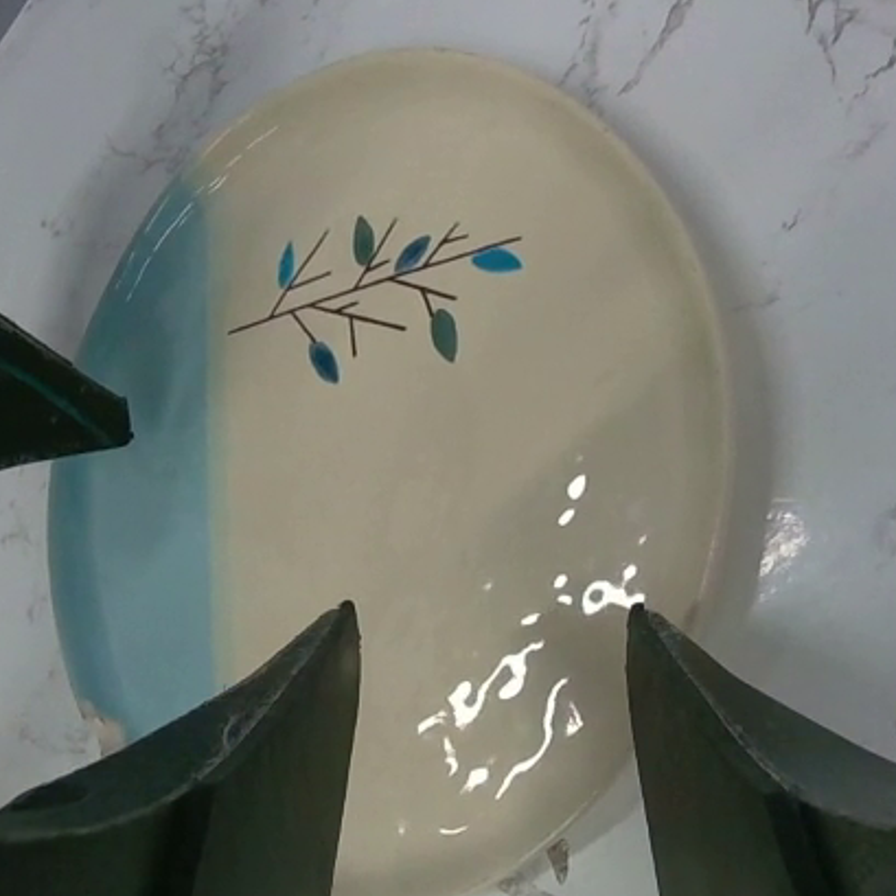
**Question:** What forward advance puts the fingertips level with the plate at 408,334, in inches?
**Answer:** 3.6 inches

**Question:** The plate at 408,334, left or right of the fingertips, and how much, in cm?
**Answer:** 2.1 centimeters to the left

